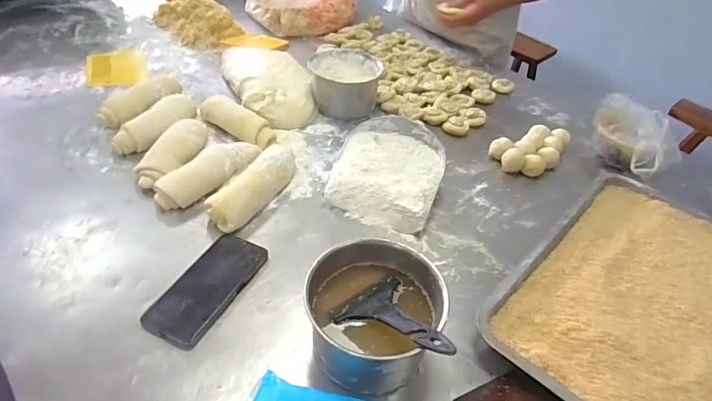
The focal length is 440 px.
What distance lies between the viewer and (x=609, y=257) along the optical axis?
25.56 inches

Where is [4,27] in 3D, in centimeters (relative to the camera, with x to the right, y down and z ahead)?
(-87.6, -43.2, 113.9)

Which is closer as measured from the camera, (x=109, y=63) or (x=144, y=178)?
(x=144, y=178)

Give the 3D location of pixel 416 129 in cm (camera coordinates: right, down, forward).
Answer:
(11.1, -12.9, 78.9)

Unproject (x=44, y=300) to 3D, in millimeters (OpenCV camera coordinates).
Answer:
(-386, 124, 560)

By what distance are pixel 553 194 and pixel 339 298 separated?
48.3cm

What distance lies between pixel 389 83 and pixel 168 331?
0.726 m

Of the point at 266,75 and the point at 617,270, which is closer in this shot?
the point at 617,270

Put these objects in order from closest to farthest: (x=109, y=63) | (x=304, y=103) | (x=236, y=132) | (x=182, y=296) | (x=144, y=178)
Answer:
1. (x=182, y=296)
2. (x=144, y=178)
3. (x=236, y=132)
4. (x=304, y=103)
5. (x=109, y=63)

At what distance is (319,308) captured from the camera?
1.644ft

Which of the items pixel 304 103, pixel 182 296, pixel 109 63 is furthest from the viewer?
pixel 109 63

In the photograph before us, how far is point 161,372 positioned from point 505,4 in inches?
42.31

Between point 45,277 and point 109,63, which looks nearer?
point 45,277

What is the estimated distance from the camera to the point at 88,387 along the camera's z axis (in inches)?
19.00

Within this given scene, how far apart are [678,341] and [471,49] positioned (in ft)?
3.352

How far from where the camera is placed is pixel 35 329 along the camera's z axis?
0.531 meters

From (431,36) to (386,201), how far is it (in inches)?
34.08

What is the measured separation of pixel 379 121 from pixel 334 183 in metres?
0.161

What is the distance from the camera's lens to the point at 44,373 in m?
0.492

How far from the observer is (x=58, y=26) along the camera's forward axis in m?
1.147

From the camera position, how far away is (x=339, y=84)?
90.5 centimetres

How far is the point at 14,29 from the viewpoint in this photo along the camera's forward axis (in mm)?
1131

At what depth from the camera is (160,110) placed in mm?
805
